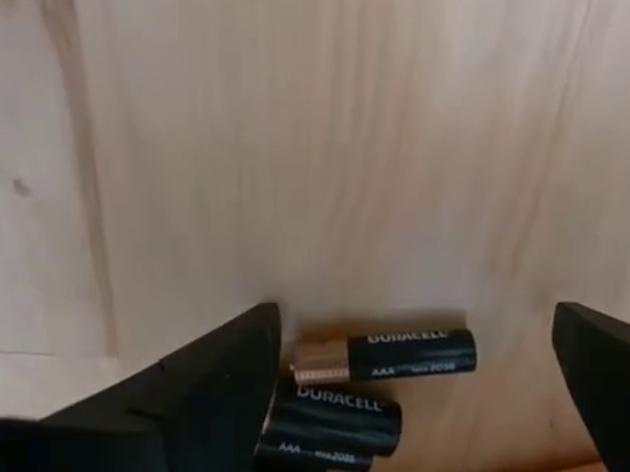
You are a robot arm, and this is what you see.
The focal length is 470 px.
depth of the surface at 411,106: 0.090 m
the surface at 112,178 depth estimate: 0.099 m
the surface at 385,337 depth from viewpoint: 0.108 m
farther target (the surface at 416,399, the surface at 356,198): The surface at 416,399
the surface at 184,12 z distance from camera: 0.086 m
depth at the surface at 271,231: 0.102 m
